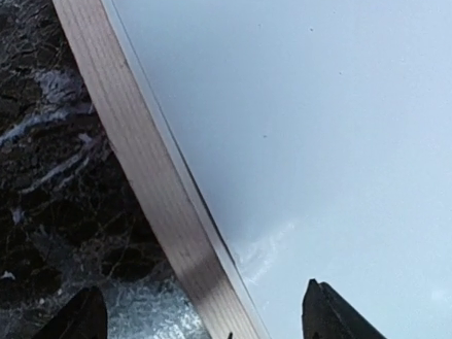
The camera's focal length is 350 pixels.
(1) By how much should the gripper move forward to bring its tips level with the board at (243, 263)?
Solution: About 38 millimetres along the axis.
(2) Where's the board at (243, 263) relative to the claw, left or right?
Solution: Hmm, right.
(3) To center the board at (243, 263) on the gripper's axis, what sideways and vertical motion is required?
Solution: It's 16 millimetres to the right and 23 millimetres down in the gripper's frame.
